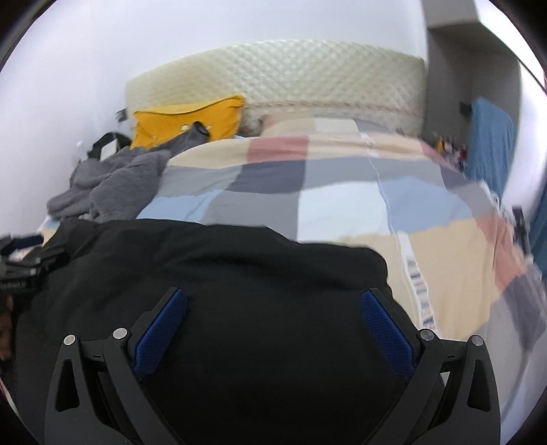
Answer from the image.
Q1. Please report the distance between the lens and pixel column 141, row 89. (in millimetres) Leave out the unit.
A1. 854

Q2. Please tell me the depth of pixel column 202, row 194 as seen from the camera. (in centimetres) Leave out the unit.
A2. 48.8

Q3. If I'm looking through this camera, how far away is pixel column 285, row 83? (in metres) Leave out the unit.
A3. 0.826

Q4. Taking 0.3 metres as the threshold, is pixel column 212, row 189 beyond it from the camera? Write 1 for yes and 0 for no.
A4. 1

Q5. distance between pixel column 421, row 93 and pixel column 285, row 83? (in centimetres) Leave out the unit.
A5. 72.2

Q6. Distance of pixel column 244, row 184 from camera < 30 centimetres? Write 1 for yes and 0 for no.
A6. 0

